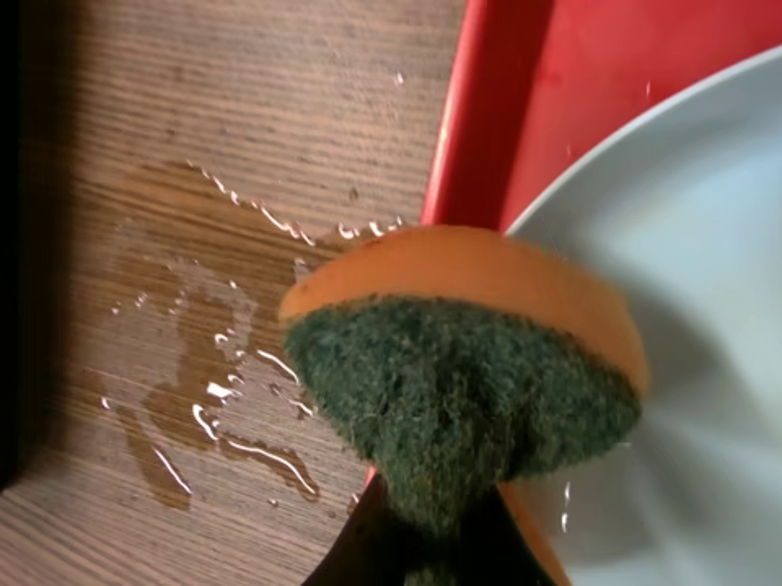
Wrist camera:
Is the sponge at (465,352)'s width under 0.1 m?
yes
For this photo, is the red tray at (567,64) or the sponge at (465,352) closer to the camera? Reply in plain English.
The sponge sits closer.
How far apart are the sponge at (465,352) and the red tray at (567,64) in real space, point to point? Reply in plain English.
That's roughly 0.073 m.
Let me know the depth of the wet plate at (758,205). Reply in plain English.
Its depth is about 0.100 m.
